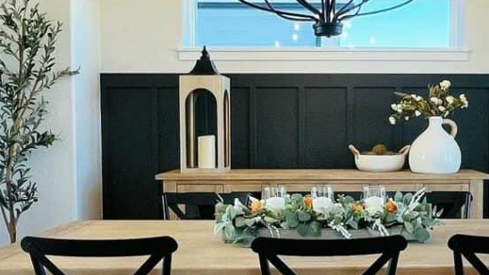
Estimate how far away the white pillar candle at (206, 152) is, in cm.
450.0
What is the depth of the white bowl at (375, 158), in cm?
459.8
